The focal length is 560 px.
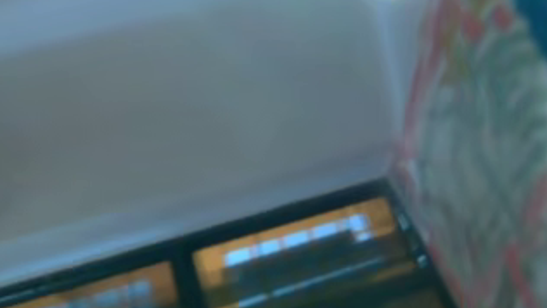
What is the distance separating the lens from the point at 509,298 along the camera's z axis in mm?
1902

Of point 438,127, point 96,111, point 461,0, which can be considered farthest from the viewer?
point 438,127

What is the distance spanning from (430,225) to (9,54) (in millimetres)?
1724

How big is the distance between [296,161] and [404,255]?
621 mm

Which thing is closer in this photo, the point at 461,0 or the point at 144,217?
the point at 461,0

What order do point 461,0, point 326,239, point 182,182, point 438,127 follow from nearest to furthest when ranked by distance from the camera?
point 461,0
point 438,127
point 182,182
point 326,239

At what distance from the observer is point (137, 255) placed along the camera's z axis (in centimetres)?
245.0

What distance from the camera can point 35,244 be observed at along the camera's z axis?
2.24 metres

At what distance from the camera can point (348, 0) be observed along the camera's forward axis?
202.3cm

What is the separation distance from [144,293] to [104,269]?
0.729ft

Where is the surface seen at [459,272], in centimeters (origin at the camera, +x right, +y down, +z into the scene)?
(72.3, 46.5, 220.7)

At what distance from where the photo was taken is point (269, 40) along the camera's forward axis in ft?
6.60

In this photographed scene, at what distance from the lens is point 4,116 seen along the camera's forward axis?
6.092ft

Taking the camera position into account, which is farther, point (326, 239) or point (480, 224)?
point (326, 239)

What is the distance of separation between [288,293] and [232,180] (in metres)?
0.53

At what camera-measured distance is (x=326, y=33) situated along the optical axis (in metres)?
2.08

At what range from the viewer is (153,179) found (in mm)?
2227

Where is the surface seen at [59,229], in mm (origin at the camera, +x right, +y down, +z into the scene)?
(-871, 307, 2226)

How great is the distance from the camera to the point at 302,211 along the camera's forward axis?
2.58 m

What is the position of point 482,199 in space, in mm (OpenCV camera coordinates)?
(705, 159, 1943)

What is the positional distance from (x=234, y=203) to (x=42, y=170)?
81.5cm

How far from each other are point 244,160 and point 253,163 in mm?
47

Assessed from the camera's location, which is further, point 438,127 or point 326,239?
point 326,239
